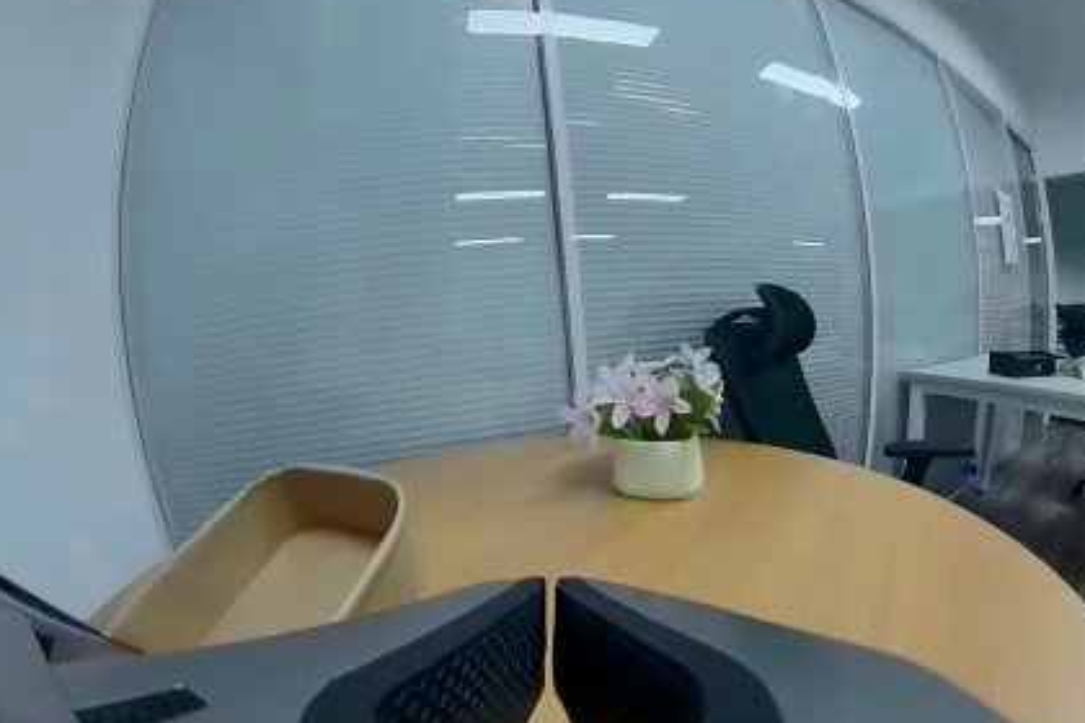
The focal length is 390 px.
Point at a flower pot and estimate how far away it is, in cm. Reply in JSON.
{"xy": [654, 471], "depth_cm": 49.0}
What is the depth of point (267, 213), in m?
0.691
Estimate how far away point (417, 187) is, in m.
0.766
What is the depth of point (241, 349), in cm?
71.5
